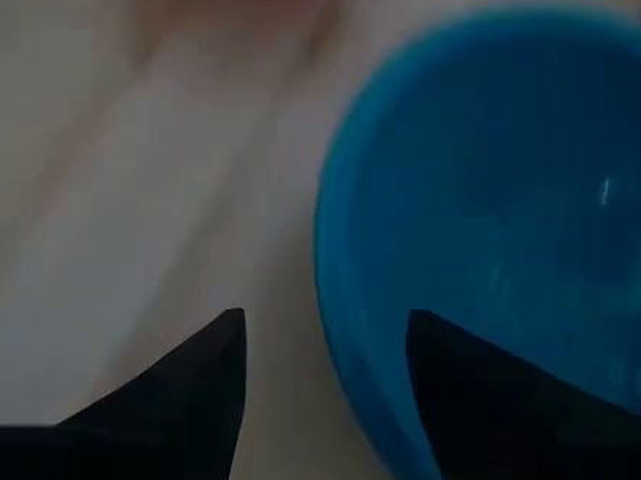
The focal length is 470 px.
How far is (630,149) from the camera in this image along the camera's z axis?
16.4 centimetres

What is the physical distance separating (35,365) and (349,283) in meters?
0.101

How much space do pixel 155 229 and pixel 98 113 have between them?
50 mm

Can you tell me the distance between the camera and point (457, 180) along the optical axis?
0.159m

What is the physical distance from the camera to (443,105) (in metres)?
0.146

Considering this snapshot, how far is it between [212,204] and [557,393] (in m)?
0.126

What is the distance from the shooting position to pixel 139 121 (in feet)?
0.556

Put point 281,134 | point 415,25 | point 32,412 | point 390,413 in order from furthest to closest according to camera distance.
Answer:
point 415,25
point 281,134
point 32,412
point 390,413

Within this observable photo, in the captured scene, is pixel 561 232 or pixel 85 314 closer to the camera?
pixel 85 314

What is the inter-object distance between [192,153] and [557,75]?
123mm

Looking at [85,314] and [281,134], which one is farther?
[281,134]

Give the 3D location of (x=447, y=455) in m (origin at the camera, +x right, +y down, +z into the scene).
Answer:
(0.023, 0.039, 0.086)

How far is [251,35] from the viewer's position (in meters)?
0.192

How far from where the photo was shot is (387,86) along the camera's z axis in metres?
0.130

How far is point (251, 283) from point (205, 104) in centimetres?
7.2

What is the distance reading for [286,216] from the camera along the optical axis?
173 mm

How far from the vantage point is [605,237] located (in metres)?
0.170

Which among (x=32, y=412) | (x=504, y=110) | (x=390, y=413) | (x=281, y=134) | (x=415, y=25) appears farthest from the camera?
(x=415, y=25)

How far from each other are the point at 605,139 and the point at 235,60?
0.135 meters

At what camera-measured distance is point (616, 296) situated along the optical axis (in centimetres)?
16.7

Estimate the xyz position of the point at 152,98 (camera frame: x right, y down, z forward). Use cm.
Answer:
(-6.3, -5.3, 17.3)

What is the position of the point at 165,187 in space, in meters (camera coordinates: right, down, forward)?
(-0.055, -0.019, 0.165)
